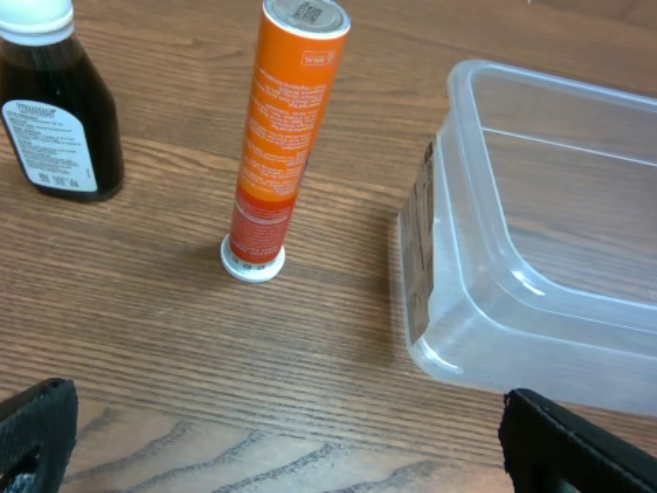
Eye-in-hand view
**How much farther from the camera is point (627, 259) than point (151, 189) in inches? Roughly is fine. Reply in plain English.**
The front-to-back separation from point (151, 189) back to point (627, 259) is 3in.

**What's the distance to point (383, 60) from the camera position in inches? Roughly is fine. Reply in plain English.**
Point (383, 60) appears at a camera distance of 15in.

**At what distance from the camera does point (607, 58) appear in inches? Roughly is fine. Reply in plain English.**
The camera sees point (607, 58) at a depth of 20in.

